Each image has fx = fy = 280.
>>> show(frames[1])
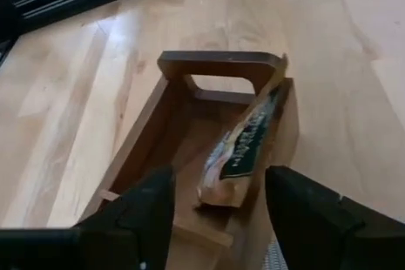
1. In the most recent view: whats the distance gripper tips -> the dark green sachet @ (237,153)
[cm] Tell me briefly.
The gap from the gripper tips to the dark green sachet @ (237,153) is around 1.0 centimeters.
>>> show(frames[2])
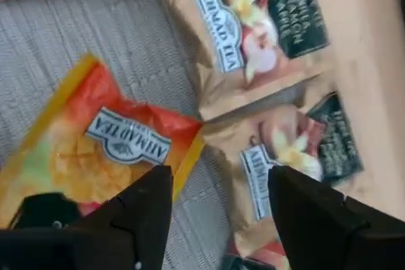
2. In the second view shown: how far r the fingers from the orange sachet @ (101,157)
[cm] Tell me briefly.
From the end effector fingertips to the orange sachet @ (101,157) it is 4.6 centimeters.
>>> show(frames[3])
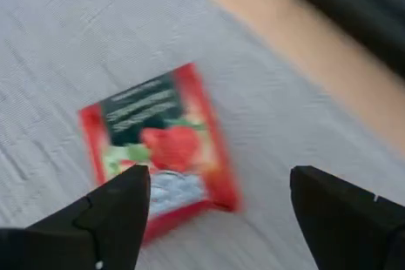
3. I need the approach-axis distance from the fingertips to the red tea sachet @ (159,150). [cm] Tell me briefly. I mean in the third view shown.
The gripper's remaining advance to be level with the red tea sachet @ (159,150) is 2.3 centimeters.
